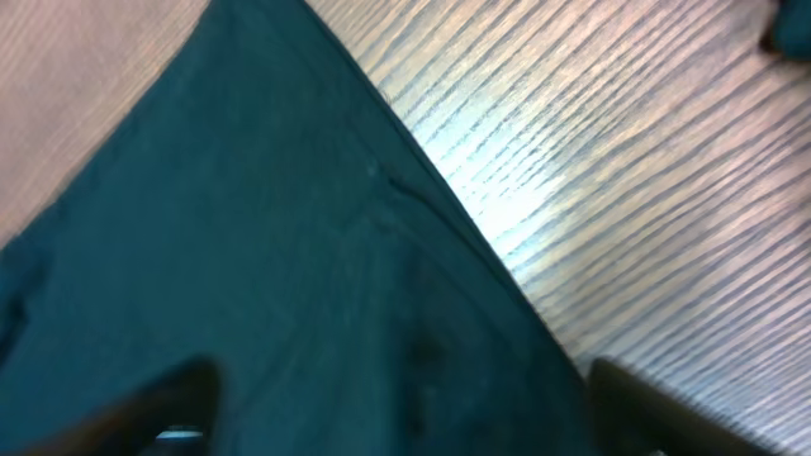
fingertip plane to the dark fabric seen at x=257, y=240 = 14 centimetres.
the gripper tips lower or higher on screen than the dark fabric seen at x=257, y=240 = Lower.
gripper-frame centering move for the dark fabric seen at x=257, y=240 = 9 centimetres left and 4 centimetres down.
